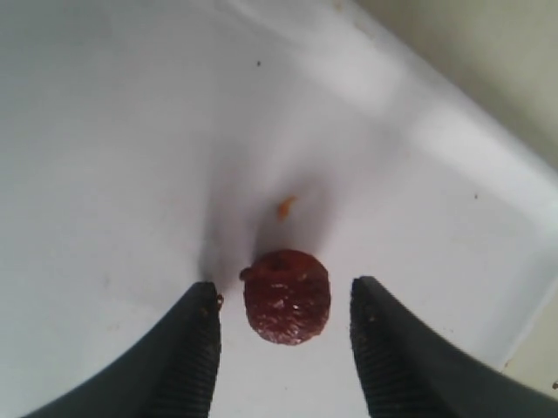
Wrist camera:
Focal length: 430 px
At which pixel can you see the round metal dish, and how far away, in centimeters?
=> I can't tell, because I don't see any round metal dish.
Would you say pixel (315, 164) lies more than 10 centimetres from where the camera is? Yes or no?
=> yes
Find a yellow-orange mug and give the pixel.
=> The camera can't see the yellow-orange mug from here.
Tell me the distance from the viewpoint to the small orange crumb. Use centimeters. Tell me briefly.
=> 13.1 centimetres from the camera.
